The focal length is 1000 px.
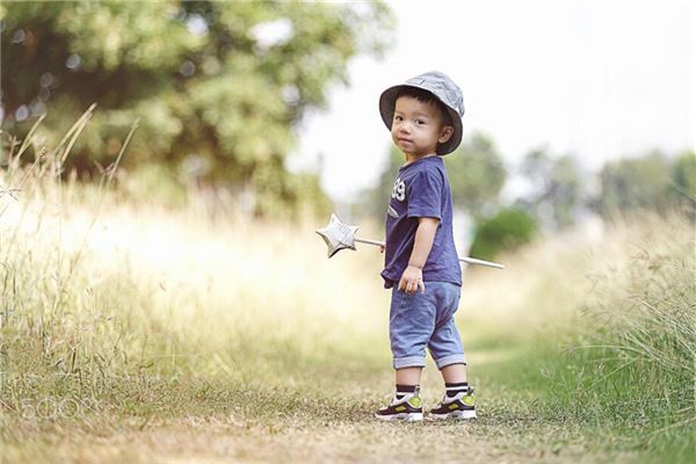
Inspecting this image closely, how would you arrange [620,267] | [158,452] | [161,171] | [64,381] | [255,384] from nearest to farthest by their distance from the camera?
[158,452] < [64,381] < [255,384] < [620,267] < [161,171]

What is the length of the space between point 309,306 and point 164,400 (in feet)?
16.7

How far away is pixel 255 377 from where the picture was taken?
5820 mm

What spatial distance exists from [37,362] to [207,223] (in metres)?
5.68

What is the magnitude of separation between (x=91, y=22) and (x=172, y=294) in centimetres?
1059

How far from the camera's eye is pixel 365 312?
11.7 meters

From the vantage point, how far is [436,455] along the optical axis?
124 inches

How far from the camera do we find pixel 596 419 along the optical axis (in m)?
3.85

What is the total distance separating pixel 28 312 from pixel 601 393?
2633 mm

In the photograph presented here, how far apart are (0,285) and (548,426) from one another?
8.32 feet

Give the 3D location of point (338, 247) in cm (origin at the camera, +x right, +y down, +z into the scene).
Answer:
(-4, 7, 450)

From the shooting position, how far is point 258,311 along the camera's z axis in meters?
7.80

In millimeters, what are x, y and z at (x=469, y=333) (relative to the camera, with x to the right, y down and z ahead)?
(1708, 1430, 14070)

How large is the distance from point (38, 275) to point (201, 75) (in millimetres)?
14324

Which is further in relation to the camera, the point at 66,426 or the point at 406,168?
the point at 406,168

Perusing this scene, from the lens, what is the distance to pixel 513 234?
71.5 feet

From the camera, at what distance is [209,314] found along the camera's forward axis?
6.90 metres

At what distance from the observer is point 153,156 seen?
718 inches

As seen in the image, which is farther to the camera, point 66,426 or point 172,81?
point 172,81

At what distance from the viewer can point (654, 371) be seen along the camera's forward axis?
435 cm

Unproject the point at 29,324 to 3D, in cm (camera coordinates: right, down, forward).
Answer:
(-143, 42, 450)

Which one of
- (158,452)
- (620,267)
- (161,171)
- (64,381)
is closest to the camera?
(158,452)
